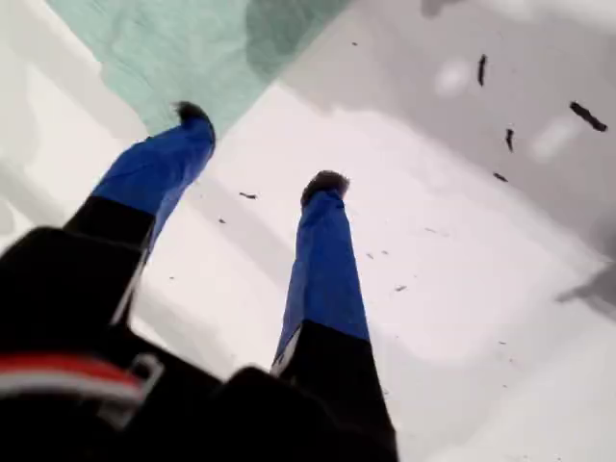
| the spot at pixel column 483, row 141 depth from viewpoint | 20.7 cm |
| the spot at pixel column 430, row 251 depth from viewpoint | 25.2 cm |
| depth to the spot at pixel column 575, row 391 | 26.4 cm |
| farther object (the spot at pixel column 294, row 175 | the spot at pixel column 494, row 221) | the spot at pixel column 294, row 175 |
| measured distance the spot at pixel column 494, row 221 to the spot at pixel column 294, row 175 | 10.6 cm |
